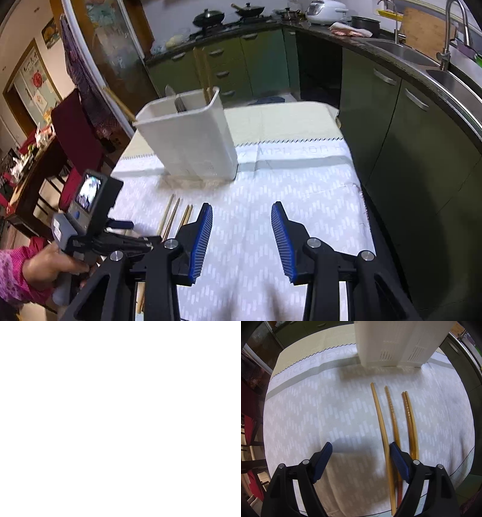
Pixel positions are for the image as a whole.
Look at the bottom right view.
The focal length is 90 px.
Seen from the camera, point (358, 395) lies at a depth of 133 mm.
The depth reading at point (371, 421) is 127 mm.
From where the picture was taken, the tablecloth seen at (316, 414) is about 129 mm away.
